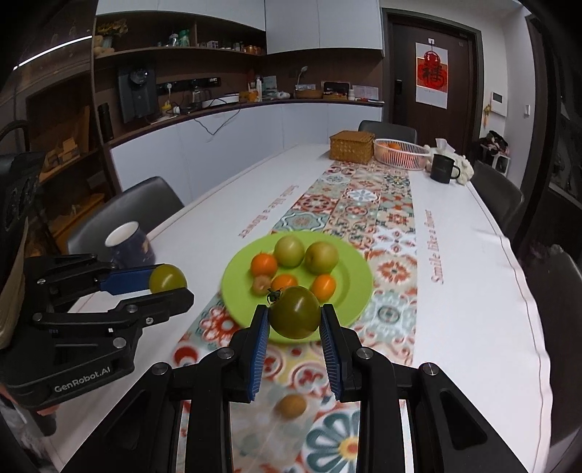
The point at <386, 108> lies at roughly 158 centimeters from the camera.
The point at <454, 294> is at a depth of 29 centimeters.
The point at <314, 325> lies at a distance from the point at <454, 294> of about 31 centimeters.
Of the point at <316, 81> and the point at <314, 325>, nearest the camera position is the point at <314, 325>.
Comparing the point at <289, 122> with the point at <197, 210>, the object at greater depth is the point at <289, 122>.
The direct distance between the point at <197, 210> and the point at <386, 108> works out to 189 centimeters.
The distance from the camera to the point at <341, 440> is 16 centimeters.
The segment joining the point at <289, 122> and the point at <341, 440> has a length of 210 centimeters.
